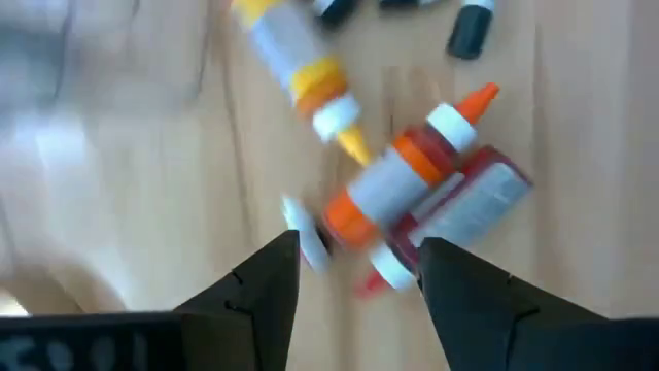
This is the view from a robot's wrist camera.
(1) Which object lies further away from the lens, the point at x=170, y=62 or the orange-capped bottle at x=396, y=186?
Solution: The point at x=170, y=62
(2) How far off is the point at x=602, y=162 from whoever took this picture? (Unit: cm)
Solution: 19.0 centimeters
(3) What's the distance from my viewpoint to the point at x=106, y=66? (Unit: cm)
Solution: 23.1 centimeters
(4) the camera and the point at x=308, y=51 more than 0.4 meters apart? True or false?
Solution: False
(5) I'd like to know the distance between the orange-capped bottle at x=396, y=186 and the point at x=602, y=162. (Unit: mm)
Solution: 121 millimeters
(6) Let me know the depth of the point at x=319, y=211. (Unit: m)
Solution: 0.224 meters
